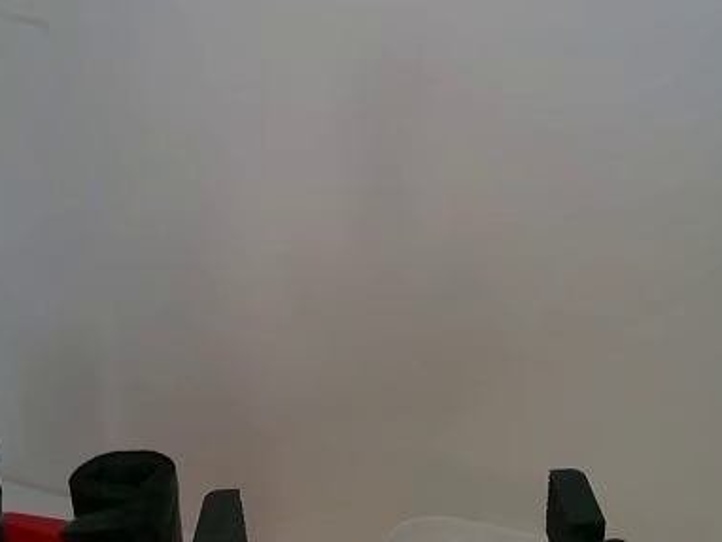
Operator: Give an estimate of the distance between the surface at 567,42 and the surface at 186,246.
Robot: 258 mm
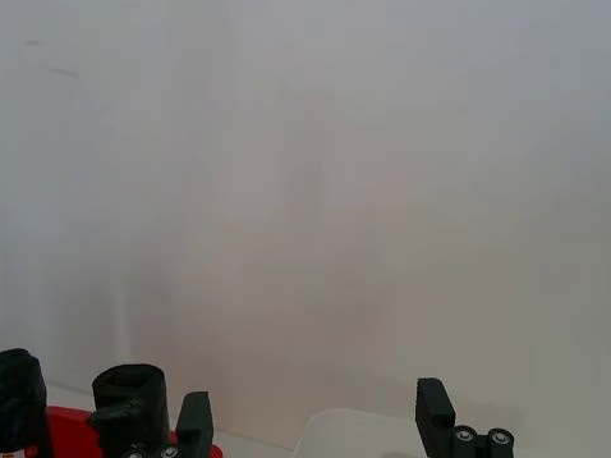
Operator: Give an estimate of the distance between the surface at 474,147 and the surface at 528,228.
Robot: 74 mm
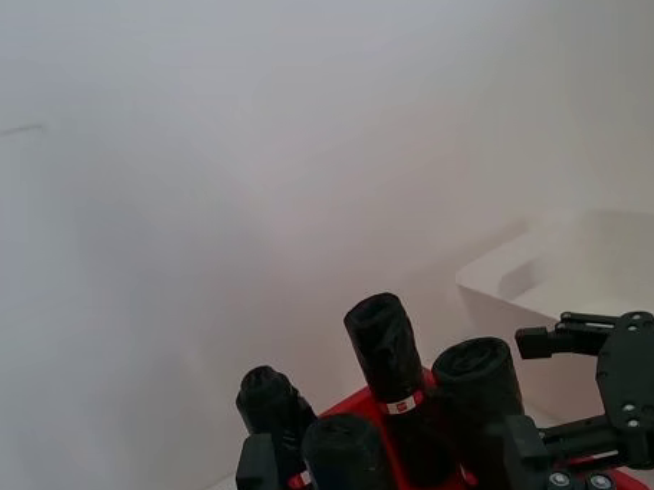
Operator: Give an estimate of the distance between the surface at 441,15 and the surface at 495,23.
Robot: 68 mm
